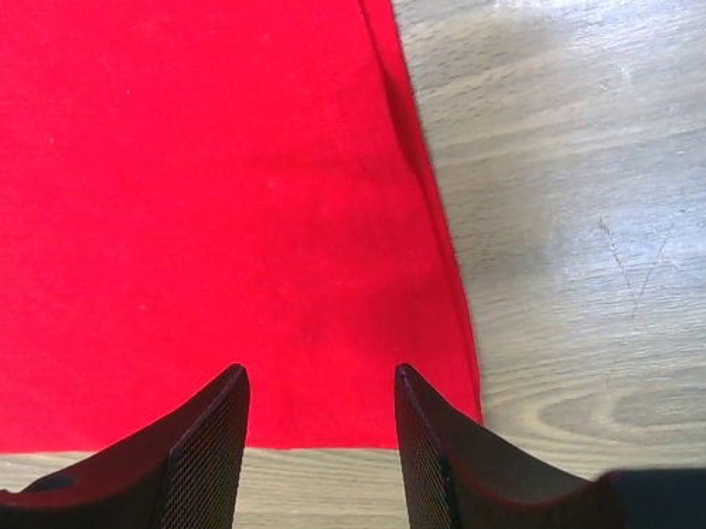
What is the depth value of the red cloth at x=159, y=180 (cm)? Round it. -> 20
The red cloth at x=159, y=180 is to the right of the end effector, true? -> No
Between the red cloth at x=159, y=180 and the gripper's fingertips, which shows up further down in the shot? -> The gripper's fingertips
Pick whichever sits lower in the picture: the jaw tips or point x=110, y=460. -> Point x=110, y=460
